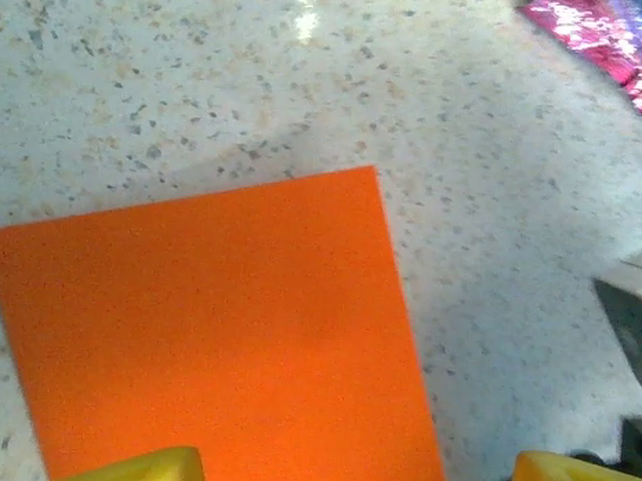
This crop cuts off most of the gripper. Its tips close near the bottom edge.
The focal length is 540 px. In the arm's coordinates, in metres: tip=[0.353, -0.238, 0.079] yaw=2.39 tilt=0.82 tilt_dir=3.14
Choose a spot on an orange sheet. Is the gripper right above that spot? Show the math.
Orange sheet: pixel (231, 324)
Going straight down, the gripper lands at: (222, 422)
Offset right in the picture ≈ 0.002 m
Offset up in the picture ≈ 0.025 m
Picture right, in the arm's axes = (cos(yaw), sin(yaw)) = (cos(2.39), sin(2.39)) = (-0.731, 0.683)
Picture up, in the arm's axes = (-sin(yaw), cos(yaw)) = (-0.683, -0.731)
Move = offset right · picture right + offset up · picture up = 0.002 · (-0.731, 0.683) + 0.025 · (-0.683, -0.731) = (-0.019, -0.017) m
Target = tip + move = (0.353, -0.238) + (-0.019, -0.017) = (0.334, -0.255) m
Length of the move = √((-0.019)² + (-0.017)²) = 0.025 m
Lined up (within 0.02 m)? 0.025 ≥ 0.02, so no
